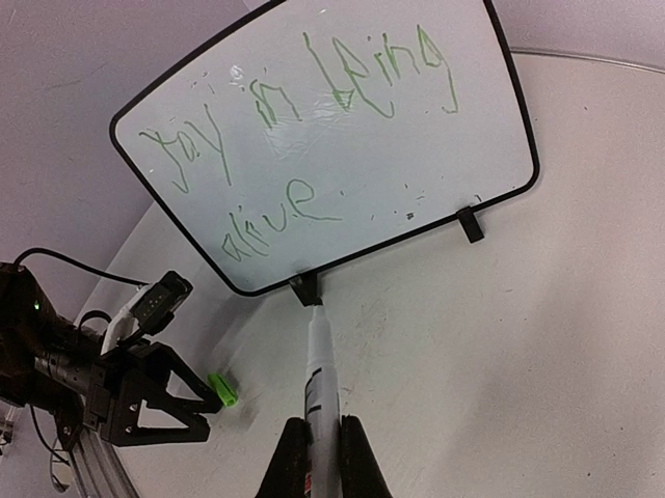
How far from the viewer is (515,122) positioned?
0.225m

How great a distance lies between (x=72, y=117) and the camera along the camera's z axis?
0.492 m

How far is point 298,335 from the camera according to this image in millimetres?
318

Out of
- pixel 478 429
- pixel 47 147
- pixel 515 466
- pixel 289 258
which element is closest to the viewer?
pixel 515 466

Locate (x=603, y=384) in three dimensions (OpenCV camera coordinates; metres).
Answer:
(0.184, 0.089, 0.177)

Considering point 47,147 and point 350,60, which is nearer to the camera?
point 350,60

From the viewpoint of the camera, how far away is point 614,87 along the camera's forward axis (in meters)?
0.280

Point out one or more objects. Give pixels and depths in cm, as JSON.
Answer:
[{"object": "marker", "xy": [321, 364], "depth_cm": 10.5}]

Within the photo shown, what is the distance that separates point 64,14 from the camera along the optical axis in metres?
0.408

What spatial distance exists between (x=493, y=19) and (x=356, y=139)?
129 millimetres

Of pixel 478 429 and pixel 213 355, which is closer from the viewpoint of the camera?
pixel 478 429

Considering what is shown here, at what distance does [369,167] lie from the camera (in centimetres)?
25.9

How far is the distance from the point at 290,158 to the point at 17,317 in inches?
9.41

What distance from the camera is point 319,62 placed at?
0.700 ft

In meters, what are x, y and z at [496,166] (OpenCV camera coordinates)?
(0.130, -0.063, 0.247)

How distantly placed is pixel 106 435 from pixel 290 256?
21.7cm

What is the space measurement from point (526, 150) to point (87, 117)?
0.657 metres

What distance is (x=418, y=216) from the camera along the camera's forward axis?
0.919ft
